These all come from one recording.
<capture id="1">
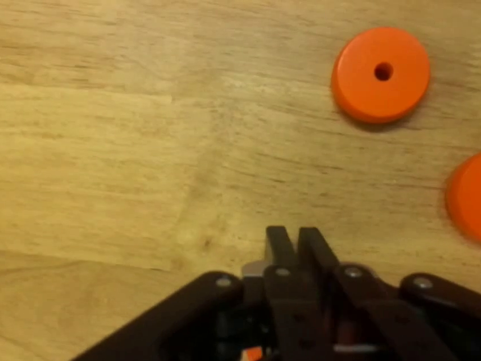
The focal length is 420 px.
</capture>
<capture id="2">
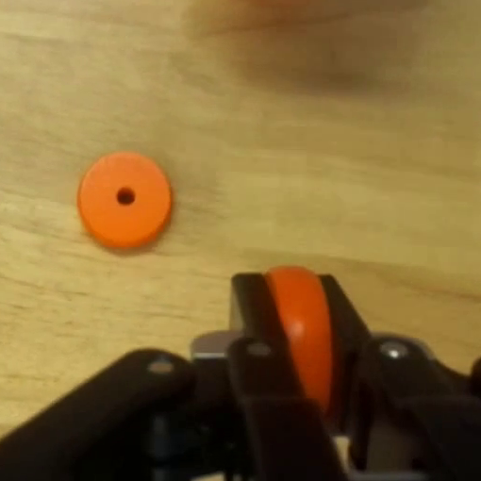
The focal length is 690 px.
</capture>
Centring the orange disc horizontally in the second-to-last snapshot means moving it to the left.
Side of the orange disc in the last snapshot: left.
